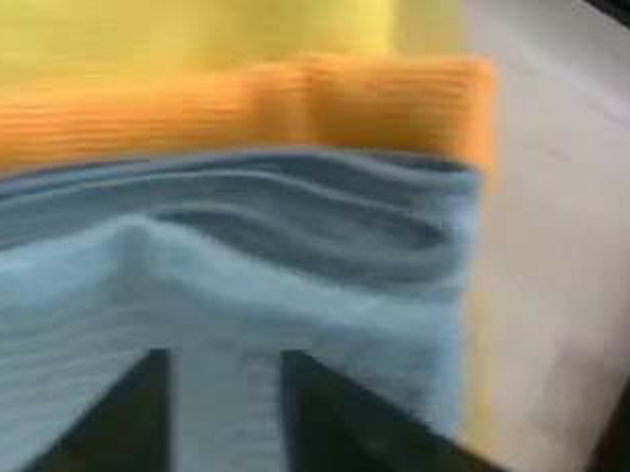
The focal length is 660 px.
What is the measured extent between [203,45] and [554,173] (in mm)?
137

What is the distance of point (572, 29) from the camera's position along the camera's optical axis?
25.6 centimetres

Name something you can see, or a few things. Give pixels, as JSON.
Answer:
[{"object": "yellow towel", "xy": [59, 5]}, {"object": "grey towel", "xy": [59, 341]}, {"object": "orange towel", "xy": [102, 116]}]

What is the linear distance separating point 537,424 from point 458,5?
0.150 metres

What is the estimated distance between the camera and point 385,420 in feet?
0.267

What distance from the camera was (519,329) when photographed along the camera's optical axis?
9.91 inches

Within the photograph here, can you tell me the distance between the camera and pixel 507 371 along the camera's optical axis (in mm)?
251

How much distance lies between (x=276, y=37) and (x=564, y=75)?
0.117 m

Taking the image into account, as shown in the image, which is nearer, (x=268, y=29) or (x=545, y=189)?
(x=268, y=29)

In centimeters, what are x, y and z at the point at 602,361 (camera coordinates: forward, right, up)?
(26.4, 10.2, -4.6)

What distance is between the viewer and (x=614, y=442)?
0.862ft

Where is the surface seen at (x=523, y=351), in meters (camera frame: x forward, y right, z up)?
(0.253, 0.072, -0.042)

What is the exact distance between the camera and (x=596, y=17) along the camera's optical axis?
0.259 metres

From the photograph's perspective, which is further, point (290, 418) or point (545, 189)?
point (545, 189)

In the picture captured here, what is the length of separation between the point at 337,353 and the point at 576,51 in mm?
159

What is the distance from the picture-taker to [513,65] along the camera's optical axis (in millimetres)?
248

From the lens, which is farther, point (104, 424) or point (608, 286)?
point (608, 286)

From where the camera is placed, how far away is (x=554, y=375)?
0.257 m
